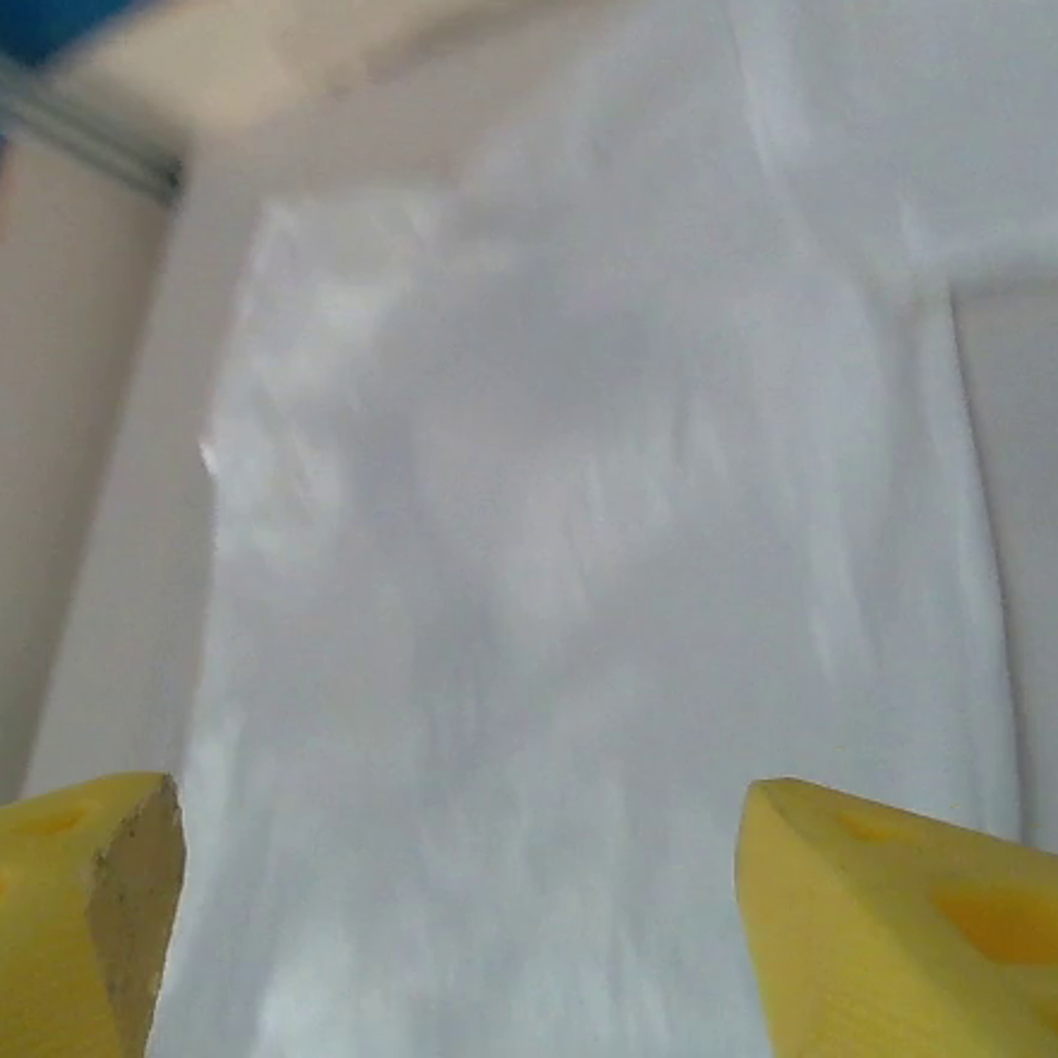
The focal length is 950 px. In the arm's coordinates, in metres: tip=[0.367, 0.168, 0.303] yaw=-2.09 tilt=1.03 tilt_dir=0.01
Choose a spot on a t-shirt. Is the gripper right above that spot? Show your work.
T-shirt: pixel (596, 507)
Spot straight below the gripper: (1036, 834)
Offset right in the image: about -0.157 m
Offset up in the image: about 0.145 m
Image right, in the arm's axes = (cos(yaw), sin(yaw)) = (cos(-2.09), sin(-2.09)) = (-0.496, -0.868)
Image up, in the arm's axes = (-sin(yaw), cos(yaw)) = (0.868, -0.496)
Move = offset right * image right + offset up * image up = -0.157 * (-0.496, -0.868) + 0.145 * (0.868, -0.496) = (0.204, 0.064) m
Goal = tip + move = (0.367, 0.168) + (0.204, 0.064) = (0.571, 0.232) m
Distance to move = sqrt(0.204^2 + 0.064^2) = 0.214 m
Lined up (within 0.02 m)? 0.214 >= 0.02, so no
